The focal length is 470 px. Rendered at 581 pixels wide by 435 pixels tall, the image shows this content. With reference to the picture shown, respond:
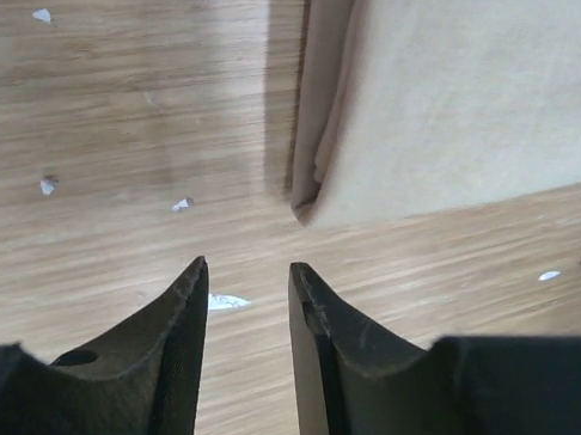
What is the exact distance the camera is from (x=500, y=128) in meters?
0.180

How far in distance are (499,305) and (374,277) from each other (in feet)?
0.377

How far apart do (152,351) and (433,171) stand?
0.441 feet

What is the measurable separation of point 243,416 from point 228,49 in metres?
0.204

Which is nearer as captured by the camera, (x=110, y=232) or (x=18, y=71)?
(x=18, y=71)

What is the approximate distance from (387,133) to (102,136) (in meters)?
0.095

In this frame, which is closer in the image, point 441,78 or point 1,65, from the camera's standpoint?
point 1,65

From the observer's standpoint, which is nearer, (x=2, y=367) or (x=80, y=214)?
(x=2, y=367)

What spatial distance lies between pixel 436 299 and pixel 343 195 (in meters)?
0.135

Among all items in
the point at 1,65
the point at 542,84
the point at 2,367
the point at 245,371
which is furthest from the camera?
the point at 245,371

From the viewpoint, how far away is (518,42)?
162 millimetres

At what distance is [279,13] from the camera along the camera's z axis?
0.495 ft

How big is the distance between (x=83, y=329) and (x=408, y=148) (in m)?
0.146

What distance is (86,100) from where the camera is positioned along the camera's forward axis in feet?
0.463

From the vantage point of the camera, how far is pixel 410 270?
252mm

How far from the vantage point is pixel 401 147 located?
0.547 ft

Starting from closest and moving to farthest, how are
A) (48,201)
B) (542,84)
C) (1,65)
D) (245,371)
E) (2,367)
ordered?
(2,367)
(1,65)
(48,201)
(542,84)
(245,371)

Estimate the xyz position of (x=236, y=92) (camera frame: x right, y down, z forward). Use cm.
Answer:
(-1.9, -4.3, 15.9)

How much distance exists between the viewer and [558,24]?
166 millimetres

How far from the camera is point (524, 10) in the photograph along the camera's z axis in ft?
0.513

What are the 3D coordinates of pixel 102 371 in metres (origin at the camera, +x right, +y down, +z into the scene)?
(-0.026, 0.021, 0.064)

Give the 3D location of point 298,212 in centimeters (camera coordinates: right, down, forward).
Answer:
(0.3, -0.2, 18.9)

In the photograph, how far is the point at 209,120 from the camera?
0.161 metres
